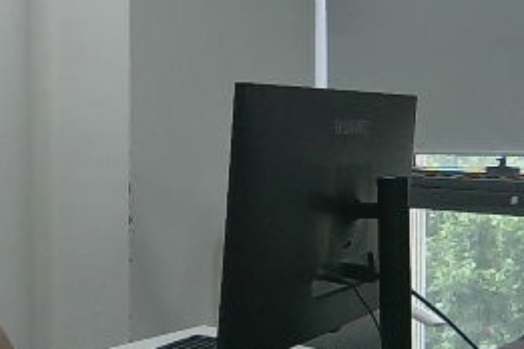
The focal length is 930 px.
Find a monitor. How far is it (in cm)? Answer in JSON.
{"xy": [304, 269], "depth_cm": 114.6}
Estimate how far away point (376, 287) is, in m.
1.29
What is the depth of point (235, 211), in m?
1.00
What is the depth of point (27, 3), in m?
2.55
